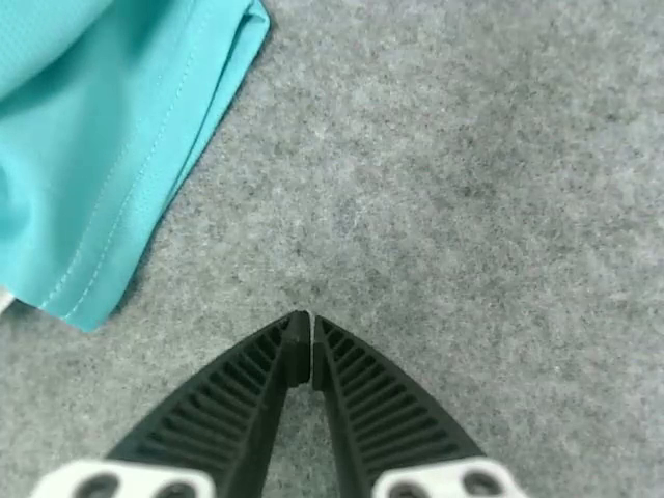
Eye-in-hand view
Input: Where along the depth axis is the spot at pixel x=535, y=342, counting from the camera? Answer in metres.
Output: 0.154 m
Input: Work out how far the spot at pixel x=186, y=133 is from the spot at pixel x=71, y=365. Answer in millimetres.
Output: 88 mm
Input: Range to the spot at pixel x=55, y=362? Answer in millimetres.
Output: 158 mm
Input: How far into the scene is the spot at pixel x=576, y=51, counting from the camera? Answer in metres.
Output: 0.164 m
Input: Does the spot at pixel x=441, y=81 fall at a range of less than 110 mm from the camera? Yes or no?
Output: No
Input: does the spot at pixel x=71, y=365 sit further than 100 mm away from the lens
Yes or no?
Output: Yes
